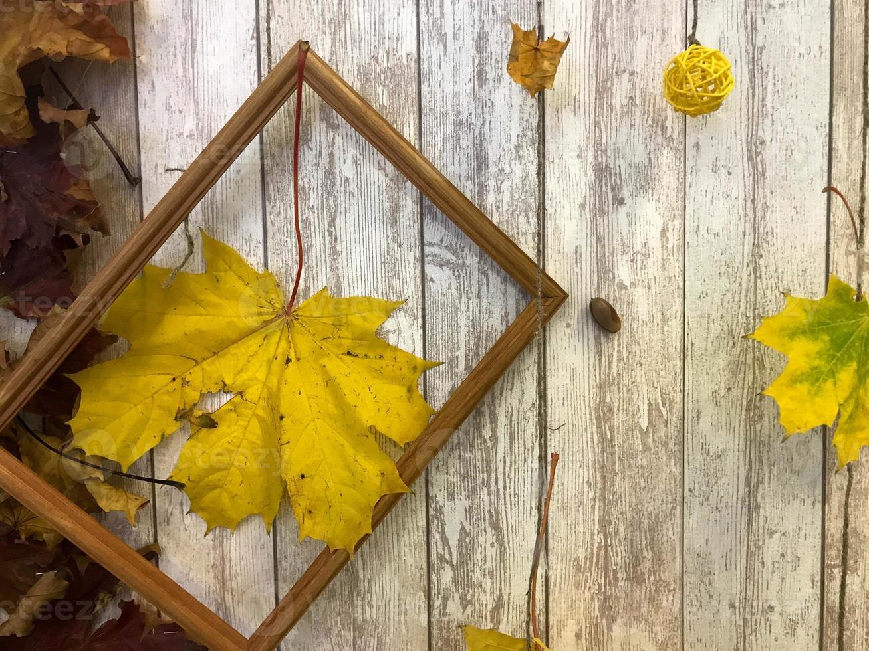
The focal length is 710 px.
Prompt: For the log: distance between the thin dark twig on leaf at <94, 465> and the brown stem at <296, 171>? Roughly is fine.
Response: 9 inches

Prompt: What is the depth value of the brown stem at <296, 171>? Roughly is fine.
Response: 17 inches

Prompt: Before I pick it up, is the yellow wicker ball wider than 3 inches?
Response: No

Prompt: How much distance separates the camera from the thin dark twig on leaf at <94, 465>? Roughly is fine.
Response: 17 inches

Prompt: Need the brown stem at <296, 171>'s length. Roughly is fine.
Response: 6 inches

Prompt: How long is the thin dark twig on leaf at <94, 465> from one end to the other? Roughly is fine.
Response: 4 inches

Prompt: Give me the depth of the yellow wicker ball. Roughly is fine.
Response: 16 inches

